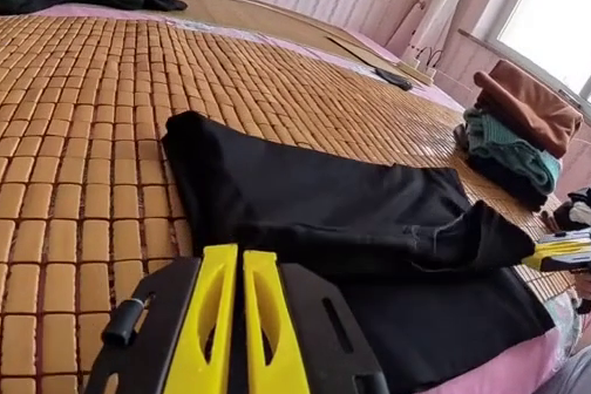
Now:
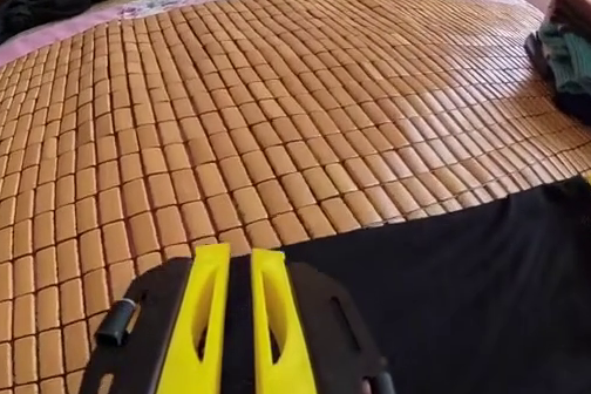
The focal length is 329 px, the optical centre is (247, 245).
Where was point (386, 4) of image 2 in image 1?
[357, 81]
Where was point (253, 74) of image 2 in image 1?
[261, 81]
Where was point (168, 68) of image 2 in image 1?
[202, 60]
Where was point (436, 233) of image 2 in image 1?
[370, 175]
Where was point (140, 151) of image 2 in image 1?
[183, 87]
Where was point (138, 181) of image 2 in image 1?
[183, 97]
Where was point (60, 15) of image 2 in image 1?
[115, 4]
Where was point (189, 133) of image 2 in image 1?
[217, 91]
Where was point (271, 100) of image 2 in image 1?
[271, 95]
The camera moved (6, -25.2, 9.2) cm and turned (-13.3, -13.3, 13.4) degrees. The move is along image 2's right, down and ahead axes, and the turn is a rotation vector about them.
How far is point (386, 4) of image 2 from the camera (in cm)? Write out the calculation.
Match in image 1: (357, 81)
Lens distortion: too large to triangulate
Depth by eye ≈ 63.5 cm
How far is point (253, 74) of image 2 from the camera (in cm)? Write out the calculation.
Match in image 1: (261, 81)
Lens distortion: too large to triangulate
Depth by eye ≈ 45.4 cm
